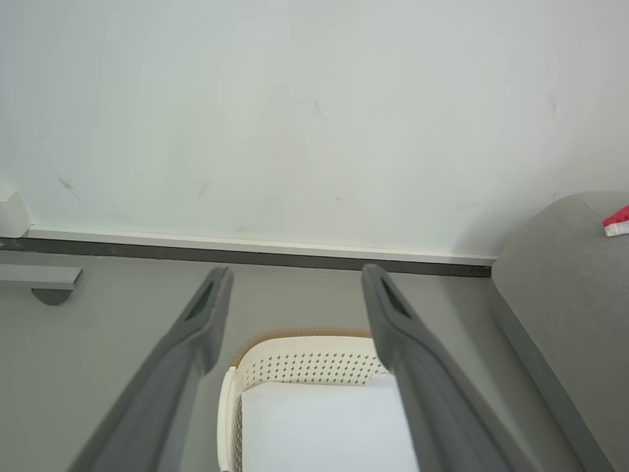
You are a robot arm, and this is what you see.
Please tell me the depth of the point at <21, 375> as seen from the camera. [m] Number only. 0.454
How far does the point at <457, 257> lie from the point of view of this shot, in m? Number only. 0.810
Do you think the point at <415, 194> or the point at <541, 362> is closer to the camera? point at <541, 362>
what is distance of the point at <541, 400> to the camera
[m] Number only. 0.605
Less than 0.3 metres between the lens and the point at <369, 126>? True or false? false
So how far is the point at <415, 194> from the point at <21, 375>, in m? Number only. 0.786
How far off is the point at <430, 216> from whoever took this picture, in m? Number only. 0.732
